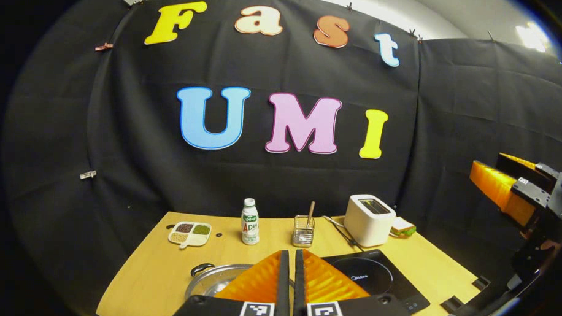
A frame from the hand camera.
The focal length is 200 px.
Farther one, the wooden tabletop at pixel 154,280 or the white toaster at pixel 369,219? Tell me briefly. I'd go with the white toaster.
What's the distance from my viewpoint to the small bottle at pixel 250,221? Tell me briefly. The small bottle at pixel 250,221 sits about 650mm away.
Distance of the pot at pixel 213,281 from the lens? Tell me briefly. About 390mm.
